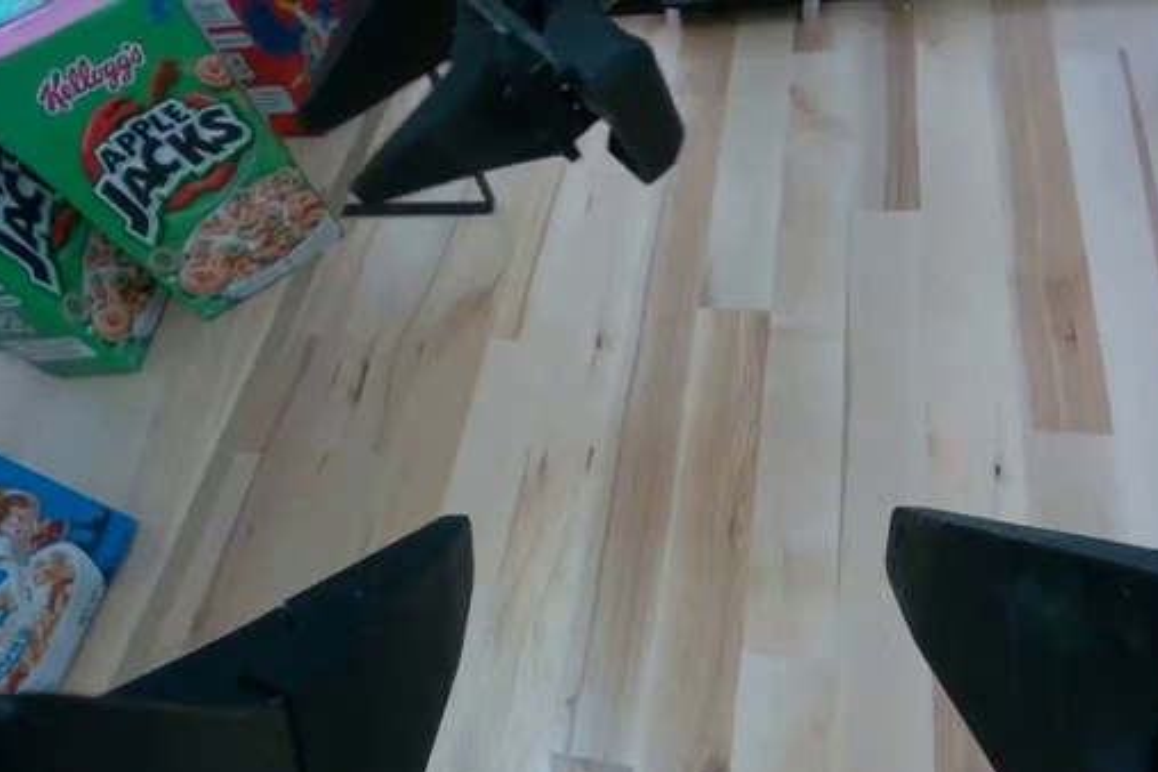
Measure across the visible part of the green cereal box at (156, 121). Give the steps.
Physical size ≈ 7.3 cm
Endpoints: (60, 193), (225, 70)
Apparent size = √((225 − 60)² + (193 − 70)²) = 206 px
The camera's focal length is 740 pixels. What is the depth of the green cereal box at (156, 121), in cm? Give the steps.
Distance from the camera = focal length × physical size ÷ apparent size = 740 × 7.3 ÷ 206 = 26.2 cm
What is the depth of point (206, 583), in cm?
42.9
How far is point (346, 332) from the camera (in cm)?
50.3
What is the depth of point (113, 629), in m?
0.258
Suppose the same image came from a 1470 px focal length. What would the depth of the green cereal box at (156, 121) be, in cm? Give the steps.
Distance from the camera = focal length × physical size ÷ apparent size = 1470 × 7.3 ÷ 206 = 52.1 cm
